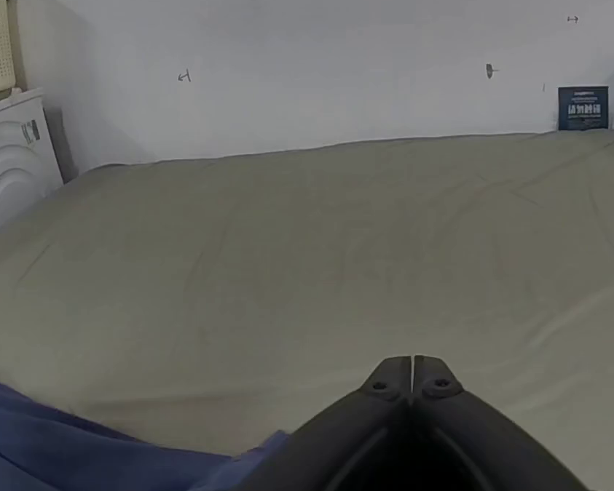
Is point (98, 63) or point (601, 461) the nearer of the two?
point (601, 461)

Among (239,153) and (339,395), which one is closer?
(339,395)

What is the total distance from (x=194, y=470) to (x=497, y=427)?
297 millimetres

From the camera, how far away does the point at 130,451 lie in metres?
0.31

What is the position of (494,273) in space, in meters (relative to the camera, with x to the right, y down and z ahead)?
(0.241, 0.041, 0.503)

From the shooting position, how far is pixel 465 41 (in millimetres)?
1018

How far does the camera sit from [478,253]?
1.806 feet

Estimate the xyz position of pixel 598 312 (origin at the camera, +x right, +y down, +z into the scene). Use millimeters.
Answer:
(324, 88, 388)

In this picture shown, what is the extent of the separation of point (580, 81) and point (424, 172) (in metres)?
0.66

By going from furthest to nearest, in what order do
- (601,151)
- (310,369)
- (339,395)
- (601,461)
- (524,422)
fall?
1. (601,151)
2. (310,369)
3. (339,395)
4. (524,422)
5. (601,461)

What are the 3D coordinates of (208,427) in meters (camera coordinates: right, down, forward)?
(-0.104, 0.180, 0.390)

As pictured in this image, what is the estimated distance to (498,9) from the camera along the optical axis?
3.103 feet

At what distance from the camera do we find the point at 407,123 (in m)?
1.18

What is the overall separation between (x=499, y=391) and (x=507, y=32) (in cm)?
104.9

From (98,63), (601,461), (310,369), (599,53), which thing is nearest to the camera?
(601,461)

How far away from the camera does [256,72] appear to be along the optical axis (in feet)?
3.99

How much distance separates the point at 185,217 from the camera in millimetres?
863

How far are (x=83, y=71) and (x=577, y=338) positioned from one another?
1.69 m

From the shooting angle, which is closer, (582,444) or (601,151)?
(582,444)

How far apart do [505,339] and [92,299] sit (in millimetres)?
608

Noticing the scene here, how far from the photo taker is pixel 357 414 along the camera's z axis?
87 mm

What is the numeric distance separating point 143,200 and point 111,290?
0.41 m

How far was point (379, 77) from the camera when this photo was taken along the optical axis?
44.65 inches
